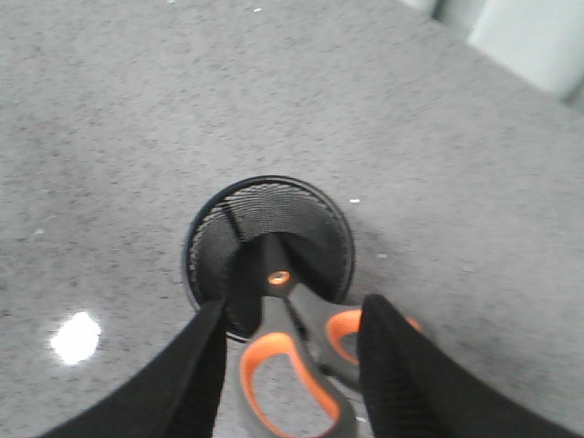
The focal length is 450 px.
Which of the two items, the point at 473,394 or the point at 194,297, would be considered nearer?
the point at 473,394

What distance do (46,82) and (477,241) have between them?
372 millimetres

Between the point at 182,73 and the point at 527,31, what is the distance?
27.5 centimetres

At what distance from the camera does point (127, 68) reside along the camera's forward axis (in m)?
0.387

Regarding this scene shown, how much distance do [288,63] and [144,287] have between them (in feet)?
0.715

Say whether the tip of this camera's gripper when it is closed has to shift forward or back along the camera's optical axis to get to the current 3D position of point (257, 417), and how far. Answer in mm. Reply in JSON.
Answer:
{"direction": "forward", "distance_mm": 40}

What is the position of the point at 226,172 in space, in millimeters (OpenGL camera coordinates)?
(-54, 29, -350)

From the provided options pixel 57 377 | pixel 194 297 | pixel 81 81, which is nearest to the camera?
pixel 194 297

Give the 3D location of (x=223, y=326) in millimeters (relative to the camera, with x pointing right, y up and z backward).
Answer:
(-16, -26, -99)

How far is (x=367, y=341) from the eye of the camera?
104 millimetres

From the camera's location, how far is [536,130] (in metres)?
0.354

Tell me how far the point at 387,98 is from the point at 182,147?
0.172 metres

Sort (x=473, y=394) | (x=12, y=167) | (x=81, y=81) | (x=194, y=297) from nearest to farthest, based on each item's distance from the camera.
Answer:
(x=473, y=394)
(x=194, y=297)
(x=12, y=167)
(x=81, y=81)

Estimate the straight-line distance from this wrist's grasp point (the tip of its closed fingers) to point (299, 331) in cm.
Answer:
8.2

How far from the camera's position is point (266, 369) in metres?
0.299

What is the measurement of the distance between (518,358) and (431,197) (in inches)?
4.85

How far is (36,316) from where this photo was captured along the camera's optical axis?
0.314m

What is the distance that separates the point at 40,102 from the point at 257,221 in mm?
228

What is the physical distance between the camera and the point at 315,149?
35.6 centimetres

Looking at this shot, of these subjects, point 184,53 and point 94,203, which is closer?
point 94,203

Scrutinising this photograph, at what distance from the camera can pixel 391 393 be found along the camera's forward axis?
86mm

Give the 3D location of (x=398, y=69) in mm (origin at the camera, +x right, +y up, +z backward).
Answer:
(87, 118, -379)

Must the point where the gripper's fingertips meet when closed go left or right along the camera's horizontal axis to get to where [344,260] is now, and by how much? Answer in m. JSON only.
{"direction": "right", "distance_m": 0.025}

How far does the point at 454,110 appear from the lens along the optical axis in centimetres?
36.3

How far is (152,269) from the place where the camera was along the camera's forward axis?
0.325m

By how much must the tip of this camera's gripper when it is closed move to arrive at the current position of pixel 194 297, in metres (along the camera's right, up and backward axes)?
(-0.051, -0.012, -0.105)

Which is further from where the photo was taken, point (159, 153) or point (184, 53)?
point (184, 53)
